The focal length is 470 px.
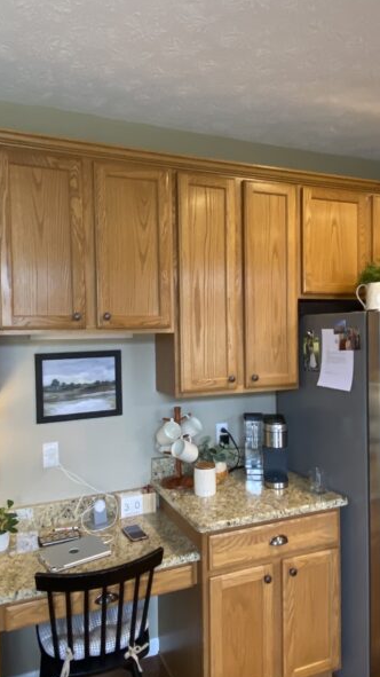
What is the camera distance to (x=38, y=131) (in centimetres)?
225

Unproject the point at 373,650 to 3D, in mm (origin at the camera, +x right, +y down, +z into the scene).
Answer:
(817, 1384, 2061)

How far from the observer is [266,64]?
1.89 meters

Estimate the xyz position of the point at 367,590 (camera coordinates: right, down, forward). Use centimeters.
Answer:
(80, 113, 208)

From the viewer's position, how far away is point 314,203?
2471mm

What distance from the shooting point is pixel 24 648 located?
2272 millimetres

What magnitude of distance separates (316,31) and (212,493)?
195 cm

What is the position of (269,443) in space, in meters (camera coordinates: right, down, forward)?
(0.41, 0.54, 2.40)

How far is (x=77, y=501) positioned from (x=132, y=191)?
4.92 ft

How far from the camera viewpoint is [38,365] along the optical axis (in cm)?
227

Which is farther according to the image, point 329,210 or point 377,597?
point 329,210

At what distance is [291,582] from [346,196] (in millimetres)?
1949

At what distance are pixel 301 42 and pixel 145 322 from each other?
1250 millimetres

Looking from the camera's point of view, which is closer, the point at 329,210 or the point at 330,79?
the point at 330,79

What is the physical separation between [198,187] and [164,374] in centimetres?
92

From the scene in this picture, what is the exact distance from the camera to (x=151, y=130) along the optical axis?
2.47 meters

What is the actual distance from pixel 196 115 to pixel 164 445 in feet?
5.49

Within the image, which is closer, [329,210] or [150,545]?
[150,545]

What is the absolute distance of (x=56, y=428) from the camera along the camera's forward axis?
7.59 ft

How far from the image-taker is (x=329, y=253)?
251cm

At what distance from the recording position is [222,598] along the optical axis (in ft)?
6.47
